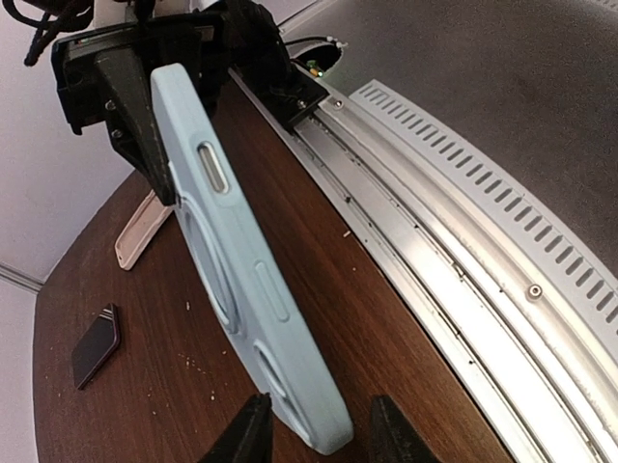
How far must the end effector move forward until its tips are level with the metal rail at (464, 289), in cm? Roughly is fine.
11 cm along the approach axis.
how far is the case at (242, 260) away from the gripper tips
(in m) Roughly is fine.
I'd put it at 0.05 m.
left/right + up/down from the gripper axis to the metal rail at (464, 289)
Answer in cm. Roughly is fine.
Move 10 cm to the right and 3 cm down.
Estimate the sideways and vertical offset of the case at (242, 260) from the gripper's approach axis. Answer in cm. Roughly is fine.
The sideways and vertical offset from the gripper's axis to the case at (242, 260) is 2 cm to the left and 5 cm up.
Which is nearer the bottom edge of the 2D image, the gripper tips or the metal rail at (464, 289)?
The gripper tips are closer to the bottom edge than the metal rail at (464, 289).
